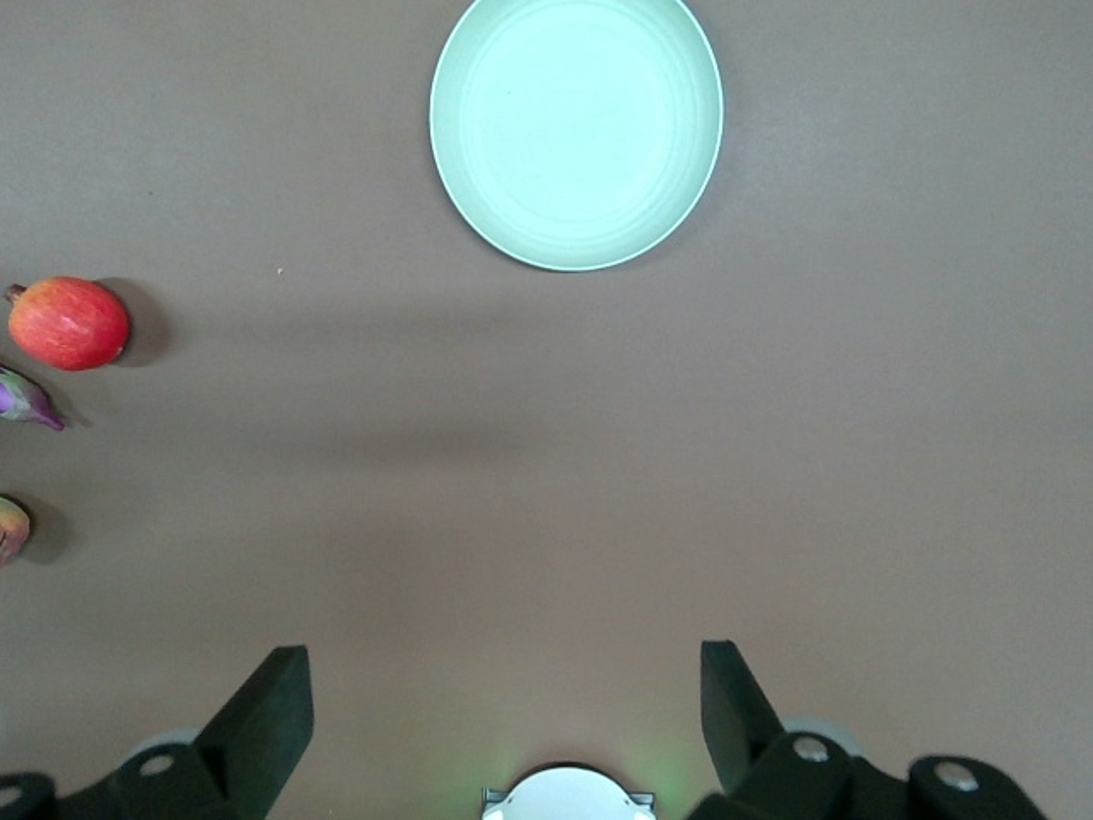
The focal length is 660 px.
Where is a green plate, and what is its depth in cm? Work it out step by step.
Position in the image: (576, 128)
Endpoints: (431, 136), (721, 136)
Apparent size = 721 - 431 = 290 px
Actual size: about 22.5 cm
Distance = focal length * actual size / apparent size = 660 * 22.5 / 290 = 51.2 cm
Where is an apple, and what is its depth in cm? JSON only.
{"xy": [69, 323], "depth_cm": 52.1}
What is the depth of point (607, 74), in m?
0.512
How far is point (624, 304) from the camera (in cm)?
56.5
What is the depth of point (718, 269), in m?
0.555
